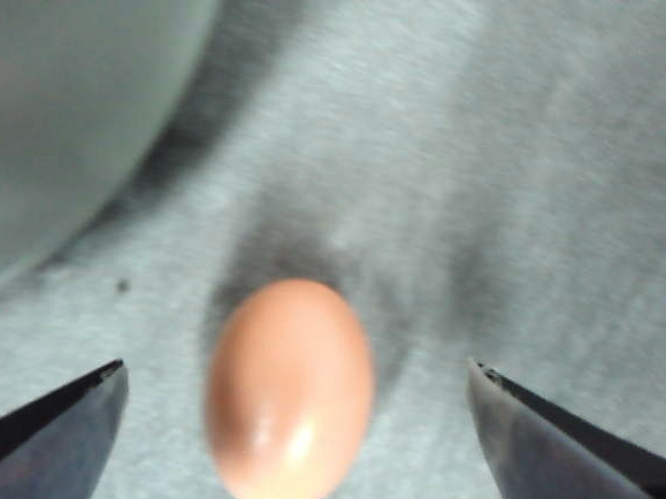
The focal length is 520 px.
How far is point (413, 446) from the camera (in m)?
0.152
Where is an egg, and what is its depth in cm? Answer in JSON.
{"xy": [291, 379], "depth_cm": 12.0}
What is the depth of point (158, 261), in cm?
16.0
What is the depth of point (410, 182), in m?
0.152
